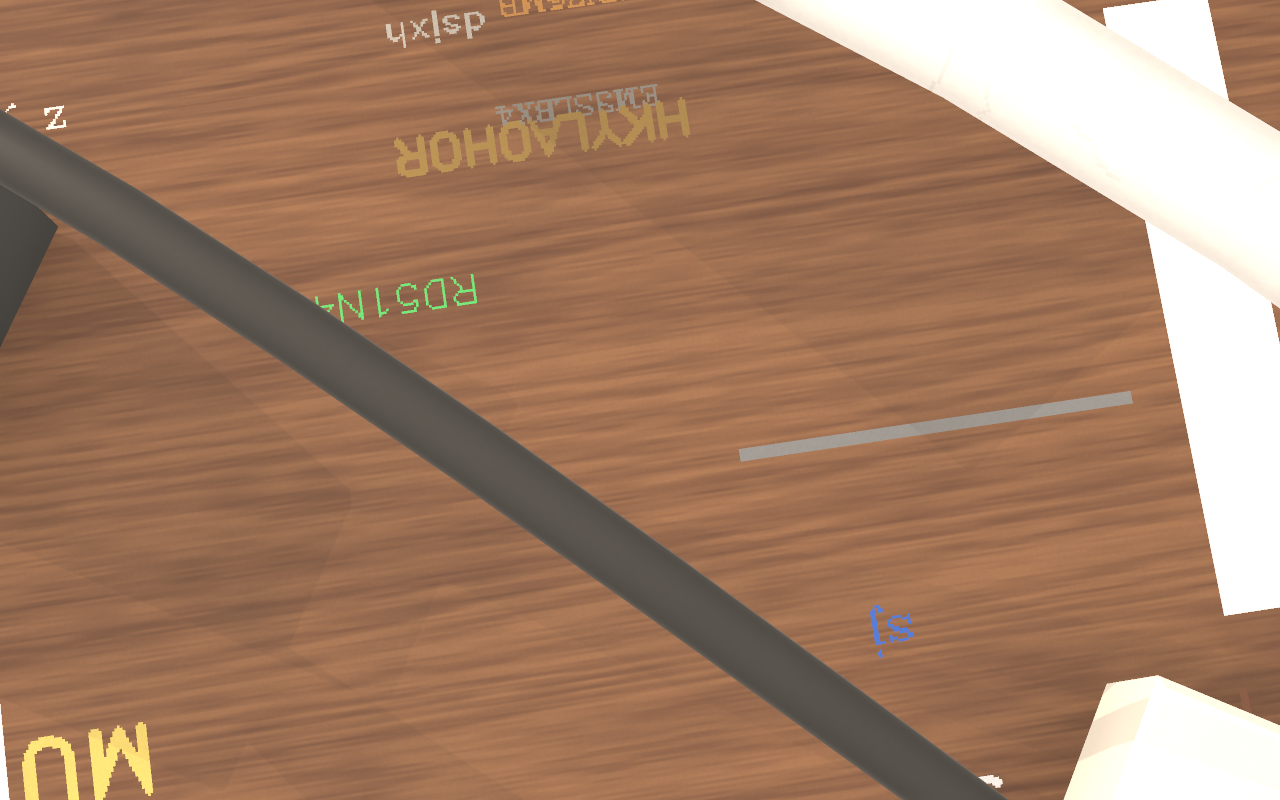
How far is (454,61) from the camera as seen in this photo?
1.648 feet

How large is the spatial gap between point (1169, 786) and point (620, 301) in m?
0.169

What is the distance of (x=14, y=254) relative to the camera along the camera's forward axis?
47.3 cm

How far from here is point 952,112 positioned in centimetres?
50.1

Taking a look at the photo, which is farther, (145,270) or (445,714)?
(445,714)

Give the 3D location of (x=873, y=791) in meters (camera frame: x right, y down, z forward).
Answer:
(0.054, 0.090, 0.472)

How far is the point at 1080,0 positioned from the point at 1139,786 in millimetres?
197

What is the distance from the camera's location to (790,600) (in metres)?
0.480

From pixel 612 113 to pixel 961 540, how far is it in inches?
5.24

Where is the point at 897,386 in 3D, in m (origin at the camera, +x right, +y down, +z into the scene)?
(0.061, -0.003, 0.489)

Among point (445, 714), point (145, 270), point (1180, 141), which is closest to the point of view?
point (1180, 141)

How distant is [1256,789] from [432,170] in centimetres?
23.6

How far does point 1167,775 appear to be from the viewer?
1.389 feet

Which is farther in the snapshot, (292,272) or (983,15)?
(292,272)

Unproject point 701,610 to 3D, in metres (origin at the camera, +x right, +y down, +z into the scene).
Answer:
(0.007, 0.025, 0.248)

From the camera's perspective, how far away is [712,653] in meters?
0.250

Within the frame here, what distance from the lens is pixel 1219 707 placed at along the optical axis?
16.79 inches

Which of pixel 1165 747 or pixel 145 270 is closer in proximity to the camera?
pixel 145 270

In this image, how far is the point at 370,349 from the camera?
244mm

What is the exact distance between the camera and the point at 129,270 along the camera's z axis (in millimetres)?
493

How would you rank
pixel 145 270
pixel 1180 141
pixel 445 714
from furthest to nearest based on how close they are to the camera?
pixel 445 714 > pixel 145 270 > pixel 1180 141

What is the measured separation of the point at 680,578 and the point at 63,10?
0.318 m
